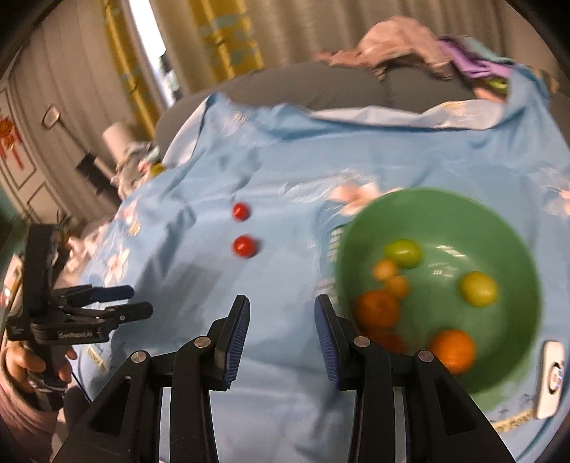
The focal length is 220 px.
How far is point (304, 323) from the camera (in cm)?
21.2
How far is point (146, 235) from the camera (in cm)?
38.9
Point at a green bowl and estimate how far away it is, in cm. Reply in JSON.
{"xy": [460, 235], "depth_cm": 18.8}
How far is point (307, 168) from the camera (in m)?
0.404
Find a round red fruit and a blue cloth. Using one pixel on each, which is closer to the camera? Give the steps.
Round red fruit: at (244, 245), depth ≈ 28.6 cm
Blue cloth: at (280, 160), depth ≈ 45.7 cm
Comparison: 28.6 < 45.7
Closer to the camera: round red fruit
